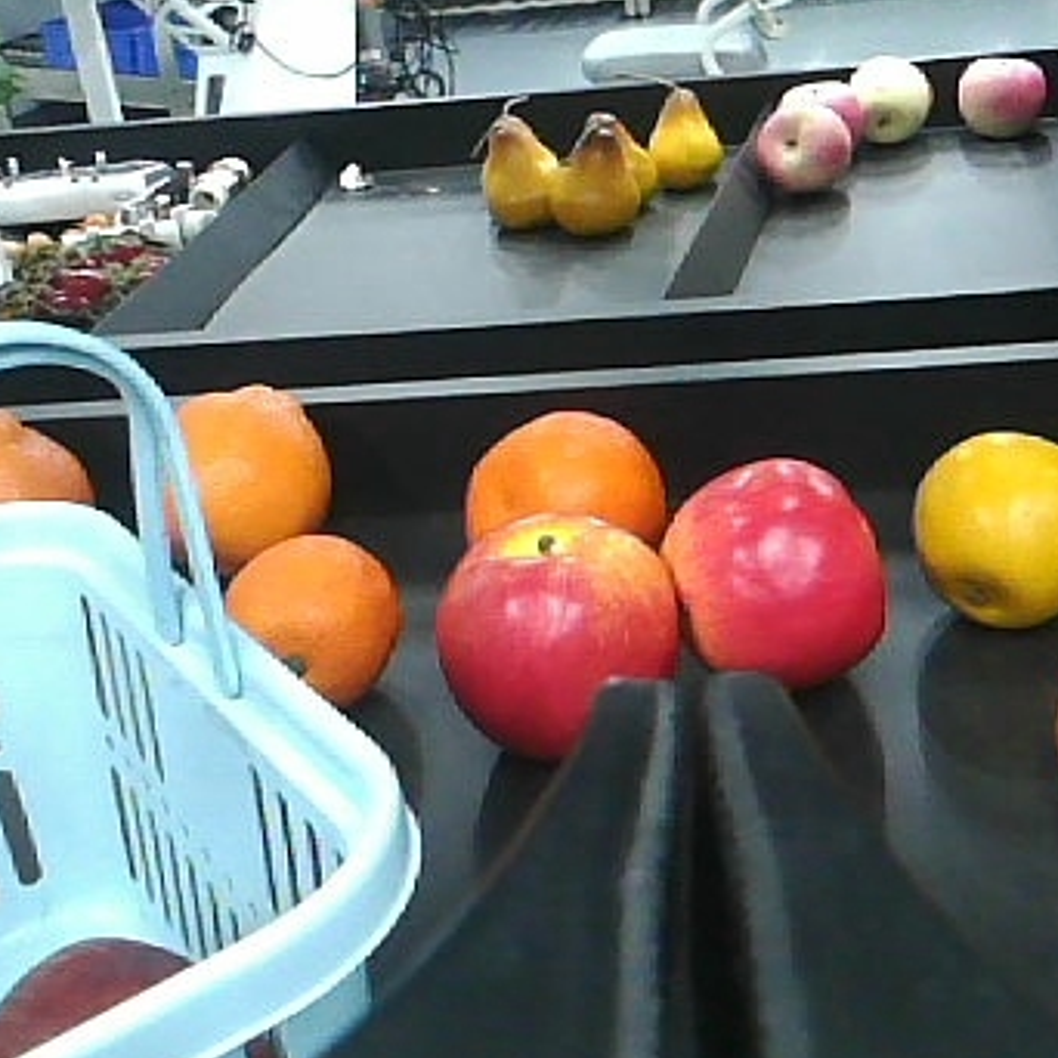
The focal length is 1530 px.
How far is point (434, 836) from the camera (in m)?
0.579
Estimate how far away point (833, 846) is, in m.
0.091
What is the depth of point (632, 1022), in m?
0.073
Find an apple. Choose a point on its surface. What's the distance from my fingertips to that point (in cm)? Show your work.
Where the fingertips would meet: at (696, 796), depth ~ 12.0 cm
Apple: at (555, 604), depth ~ 58.1 cm
Forward = object depth - fingertip depth = 58.1 - 12.0 = 46.1 cm
Right of the fingertips ~ -5.3 cm
Down from the fingertips ~ 4.3 cm
Total distance = sqrt(forward**2 + right**2 + down**2) = sqrt(46.1**2 + (-5.3)**2 + 4.3**2) = 46.6 cm
